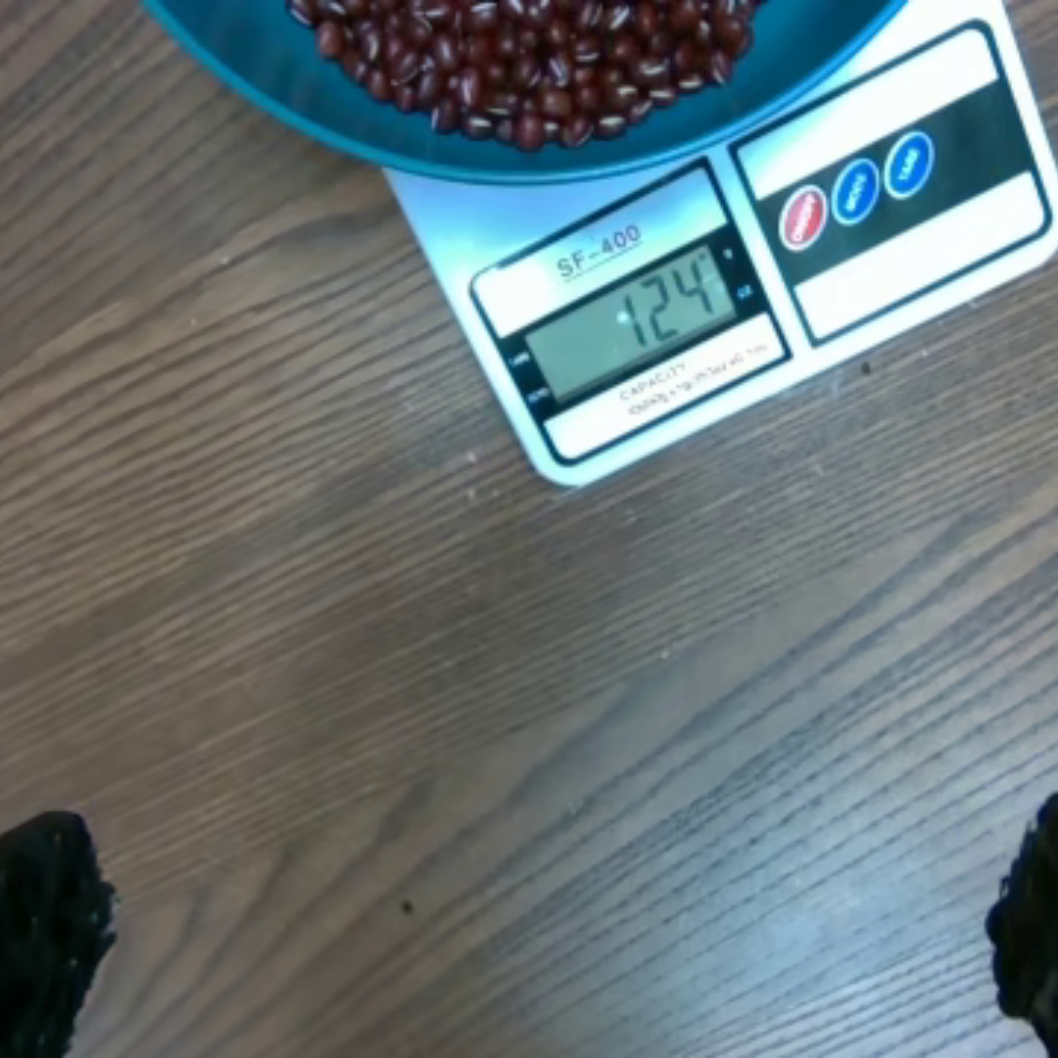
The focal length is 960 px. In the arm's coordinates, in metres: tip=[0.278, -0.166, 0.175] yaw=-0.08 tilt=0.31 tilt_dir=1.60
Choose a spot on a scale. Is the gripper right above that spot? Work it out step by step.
Scale: at (668, 289)
Going straight down, the gripper lands at: (590, 556)
Error right in the picture ≈ 0.019 m
Error up in the picture ≈ 0.074 m
Picture right, in the arm's axes = (cos(yaw), sin(yaw)) = (cos(-0.08), sin(-0.08)) = (0.997, -0.080)
Picture up, in the arm's axes = (-sin(yaw), cos(yaw)) = (0.080, 0.997)
Move = error right × picture right + error up × picture up = 0.019 × (0.997, -0.080) + 0.074 × (0.080, 0.997) = (0.025, 0.072) m
New position = tip + move = (0.278, -0.166) + (0.025, 0.072) = (0.303, -0.094) m
Length of the move = √(0.025² + 0.072²) = 0.076 m
Lined up (within 0.02 m)? 0.076 ≥ 0.02, so no
